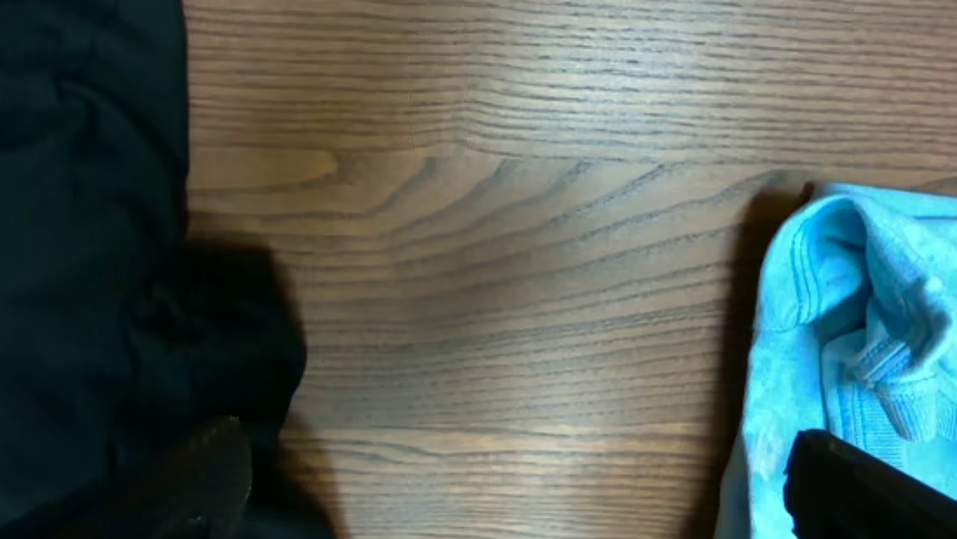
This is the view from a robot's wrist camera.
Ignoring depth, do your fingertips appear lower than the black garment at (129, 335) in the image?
Yes.
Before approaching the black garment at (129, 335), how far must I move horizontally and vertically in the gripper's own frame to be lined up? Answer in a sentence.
To line the gripper up with the black garment at (129, 335) in its own frame, it should move 14.2 cm left and 4.6 cm down.
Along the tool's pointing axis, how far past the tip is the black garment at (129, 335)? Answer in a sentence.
Counting only the direction the gripper points, the black garment is ahead of the jaw tips by 9.8 cm.
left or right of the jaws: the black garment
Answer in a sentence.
With the gripper as reference, the black garment sits to the left.
